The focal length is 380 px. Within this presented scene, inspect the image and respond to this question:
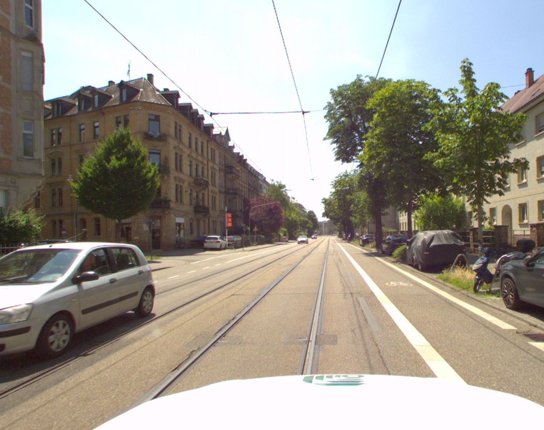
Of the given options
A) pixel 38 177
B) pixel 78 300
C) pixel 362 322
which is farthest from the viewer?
pixel 38 177

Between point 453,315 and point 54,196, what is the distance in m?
50.9

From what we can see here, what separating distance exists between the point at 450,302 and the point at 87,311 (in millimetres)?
7124

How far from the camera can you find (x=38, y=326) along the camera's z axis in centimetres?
551

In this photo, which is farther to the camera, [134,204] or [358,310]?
[134,204]

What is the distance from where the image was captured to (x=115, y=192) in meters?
27.3

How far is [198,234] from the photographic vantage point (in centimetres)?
5252

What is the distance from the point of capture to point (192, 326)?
6.71 m

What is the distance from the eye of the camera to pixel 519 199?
2666 cm

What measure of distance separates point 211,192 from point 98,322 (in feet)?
169

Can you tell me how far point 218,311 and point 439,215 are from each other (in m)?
35.7

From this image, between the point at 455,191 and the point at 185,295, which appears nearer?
the point at 185,295

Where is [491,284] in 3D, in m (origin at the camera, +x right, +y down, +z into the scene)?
(5.83, 1.81, 9.20)

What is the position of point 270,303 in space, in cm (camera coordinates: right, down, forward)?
(2, 199, 860)

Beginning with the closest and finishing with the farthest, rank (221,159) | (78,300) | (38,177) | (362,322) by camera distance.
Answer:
1. (78,300)
2. (362,322)
3. (38,177)
4. (221,159)

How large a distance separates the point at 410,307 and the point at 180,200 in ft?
136

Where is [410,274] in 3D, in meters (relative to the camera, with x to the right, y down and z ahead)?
(5.50, 2.33, 14.16)

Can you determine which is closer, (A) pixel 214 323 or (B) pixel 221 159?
(A) pixel 214 323

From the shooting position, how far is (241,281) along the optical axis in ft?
43.1

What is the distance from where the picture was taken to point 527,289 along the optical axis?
6487 mm

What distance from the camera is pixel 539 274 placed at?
19.8 feet

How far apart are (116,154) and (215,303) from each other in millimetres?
22481

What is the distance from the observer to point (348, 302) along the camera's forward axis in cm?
831
